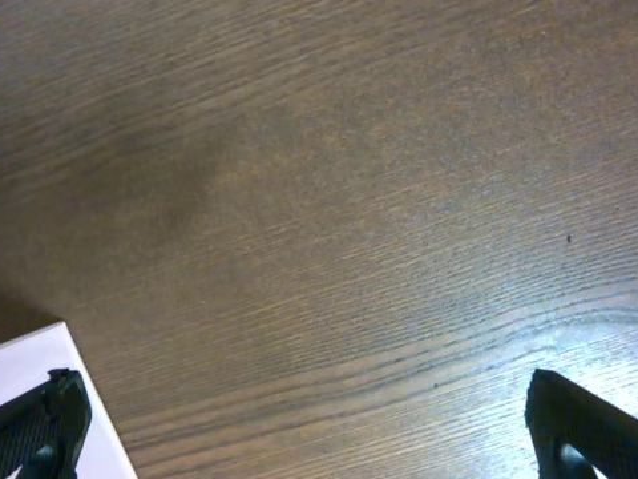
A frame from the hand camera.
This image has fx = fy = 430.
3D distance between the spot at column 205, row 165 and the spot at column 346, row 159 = 2.9 inches
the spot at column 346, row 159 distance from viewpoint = 8.8 inches
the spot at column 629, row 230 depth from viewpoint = 8.9 inches
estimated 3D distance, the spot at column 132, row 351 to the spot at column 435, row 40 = 9.0 inches
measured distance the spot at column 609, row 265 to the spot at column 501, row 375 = 3.1 inches
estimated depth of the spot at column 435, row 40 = 8.7 inches
